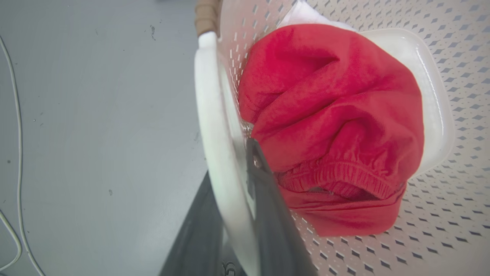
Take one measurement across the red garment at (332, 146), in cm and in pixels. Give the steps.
Real size ≈ 19.4 cm
Edges: (327, 25), (336, 235)
Size in the image = √((336 − 327)² + (235 − 25)²) = 210 px
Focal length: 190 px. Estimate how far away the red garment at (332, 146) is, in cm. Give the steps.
Depth = focal length × real size / size in the image = 190 × 19.4 / 210 = 17.6 cm
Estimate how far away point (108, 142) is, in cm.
46.0
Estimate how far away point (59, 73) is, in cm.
47.5
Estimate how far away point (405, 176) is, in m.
0.17
